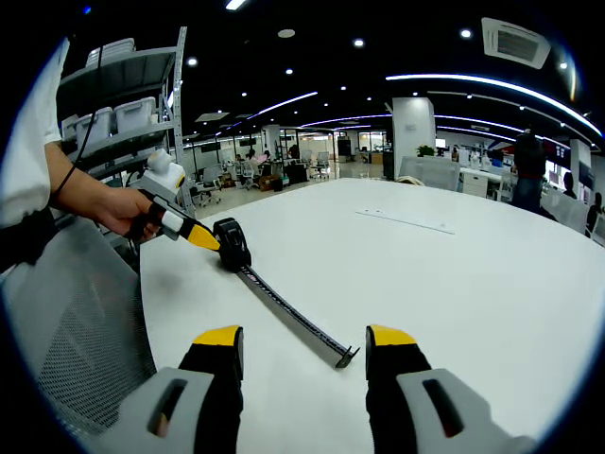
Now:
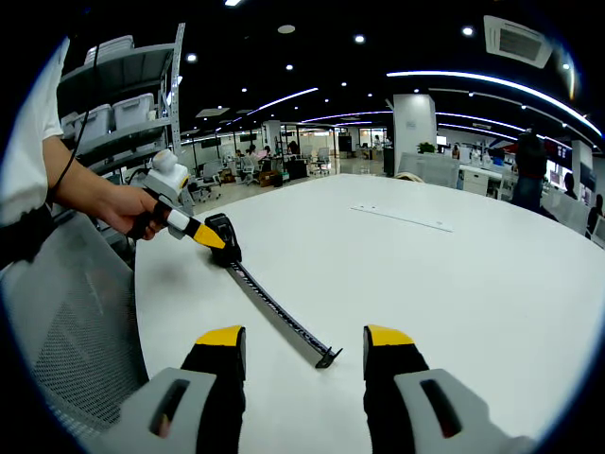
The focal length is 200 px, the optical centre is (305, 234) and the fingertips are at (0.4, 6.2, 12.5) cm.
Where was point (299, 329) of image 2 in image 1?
[316, 331]
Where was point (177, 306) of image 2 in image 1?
[186, 310]
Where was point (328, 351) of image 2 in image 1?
[347, 351]
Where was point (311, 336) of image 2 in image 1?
[328, 337]
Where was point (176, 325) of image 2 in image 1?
[185, 328]
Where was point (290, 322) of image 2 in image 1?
[306, 324]
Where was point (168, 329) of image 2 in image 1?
[179, 333]
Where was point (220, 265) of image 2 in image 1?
[230, 269]
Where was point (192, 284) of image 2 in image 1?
[201, 288]
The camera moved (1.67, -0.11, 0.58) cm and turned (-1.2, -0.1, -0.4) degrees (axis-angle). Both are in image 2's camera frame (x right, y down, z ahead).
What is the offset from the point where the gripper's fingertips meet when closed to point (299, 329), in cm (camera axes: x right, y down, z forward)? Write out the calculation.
In image 1: (316, 331)
Lens distortion: small
Without the rotation = (316, 331) rotated by (1.2, 0.1, 0.4) degrees = (316, 326)
Shift in x = 316 − 299 = 17 px
Pixels from centre = 316 − 305 = 11 px
Depth = (focal length × move right − pixels from centre × move ahead) ÷ shift = (200 × 1.67 − 11 × 0.58) ÷ 17 = (334 − 6.38) ÷ 17 = 327.62 ÷ 17 = 19.3 cm
Right of the camera ≈ -0.6 cm
Down from the camera ≈ 10.0 cm
Offset = (right, down, depth) − fingertips = (-0.6, 10.0, 19.3) − (0.4, 6.2, 12.5) = (-1.0, 3.8, 6.8) cm
Between the fingers? no
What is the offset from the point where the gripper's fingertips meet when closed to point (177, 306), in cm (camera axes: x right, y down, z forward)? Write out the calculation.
In image 1: (186, 310)
Lens distortion: too large to triangulate
Depth by eye ≈ 23.9 cm
Right of the camera ≈ -19.0 cm
Down from the camera ≈ 10.8 cm
Offset = (right, down, depth) − fingertips = (-19.0, 10.8, 23.9) − (0.4, 6.2, 12.5) = (-19.4, 4.6, 11.4) cm
Between the fingers? no
